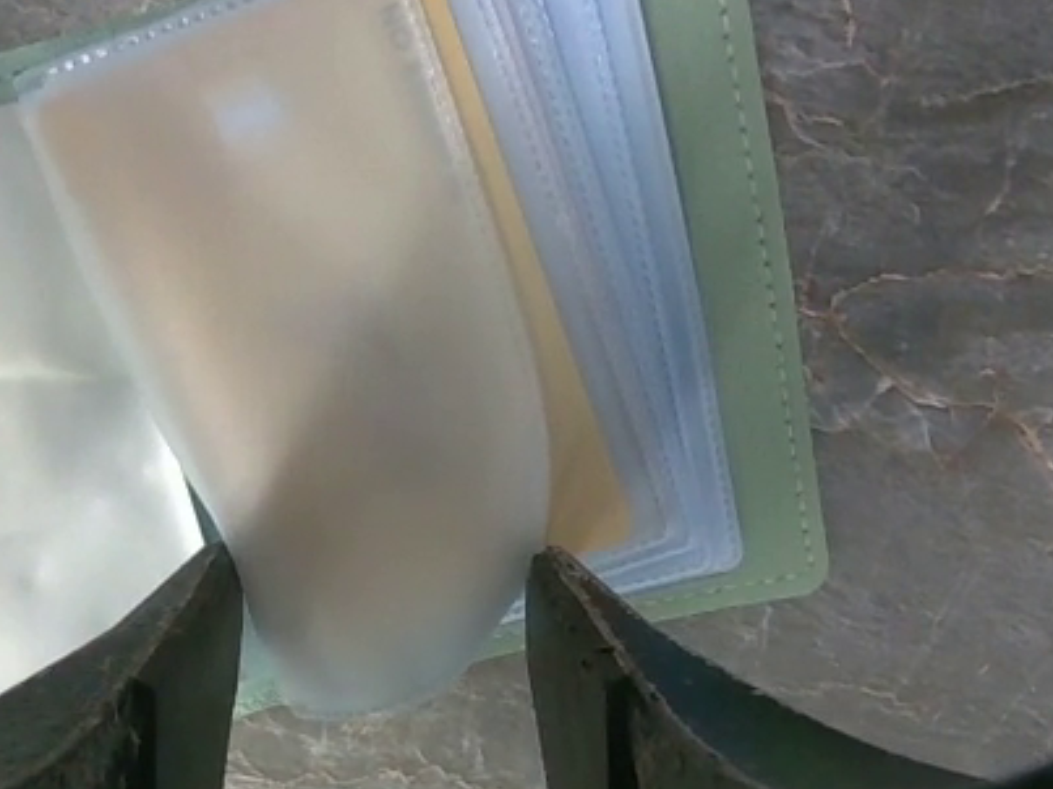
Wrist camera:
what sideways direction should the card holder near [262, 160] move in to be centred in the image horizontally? right
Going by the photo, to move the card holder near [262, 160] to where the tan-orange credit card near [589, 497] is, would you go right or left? right
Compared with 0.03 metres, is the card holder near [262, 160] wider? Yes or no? Yes
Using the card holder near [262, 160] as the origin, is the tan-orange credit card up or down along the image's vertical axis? down
